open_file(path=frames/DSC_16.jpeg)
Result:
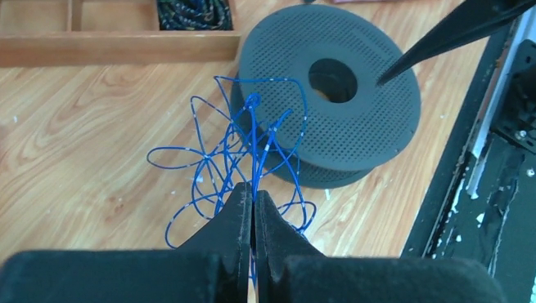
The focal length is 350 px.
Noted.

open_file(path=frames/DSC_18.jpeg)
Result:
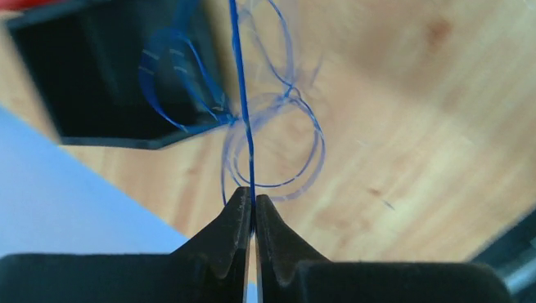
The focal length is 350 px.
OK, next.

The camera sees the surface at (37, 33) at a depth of 30.6 cm.
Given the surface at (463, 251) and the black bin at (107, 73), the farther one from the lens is the black bin at (107, 73).
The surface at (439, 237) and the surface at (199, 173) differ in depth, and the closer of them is the surface at (439, 237).
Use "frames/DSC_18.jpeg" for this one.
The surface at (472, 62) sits 22.3 cm from the camera.
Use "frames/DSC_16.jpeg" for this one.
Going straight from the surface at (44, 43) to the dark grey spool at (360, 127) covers 32.4 cm.
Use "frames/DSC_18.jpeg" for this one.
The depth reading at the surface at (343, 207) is 32.5 cm.
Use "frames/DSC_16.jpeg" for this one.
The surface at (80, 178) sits 33.7 cm from the camera.
